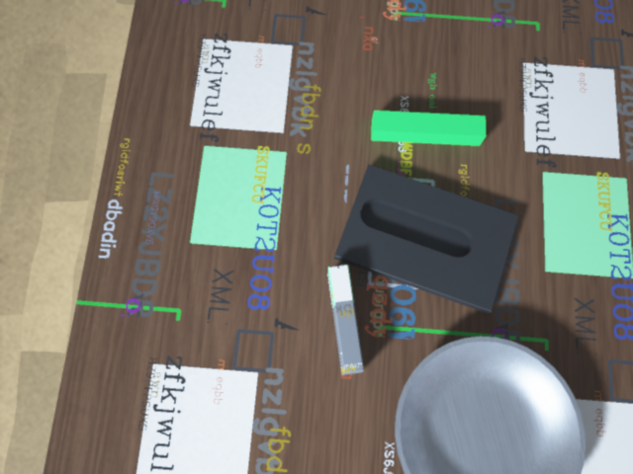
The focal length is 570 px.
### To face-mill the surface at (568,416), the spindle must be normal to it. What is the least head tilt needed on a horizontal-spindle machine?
38 deg

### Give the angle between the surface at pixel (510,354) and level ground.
51 deg

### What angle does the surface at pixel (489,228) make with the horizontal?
0 deg

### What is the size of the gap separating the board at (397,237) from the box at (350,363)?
0.2 inches

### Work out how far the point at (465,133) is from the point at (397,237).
3.4 inches

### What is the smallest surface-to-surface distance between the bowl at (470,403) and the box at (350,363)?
1.0 inches

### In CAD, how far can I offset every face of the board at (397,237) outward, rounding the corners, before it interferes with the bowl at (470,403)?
0.8 inches

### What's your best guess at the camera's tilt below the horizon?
74 deg

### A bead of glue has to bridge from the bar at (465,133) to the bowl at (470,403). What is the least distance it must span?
5.4 inches

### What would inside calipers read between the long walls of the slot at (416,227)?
0.8 inches

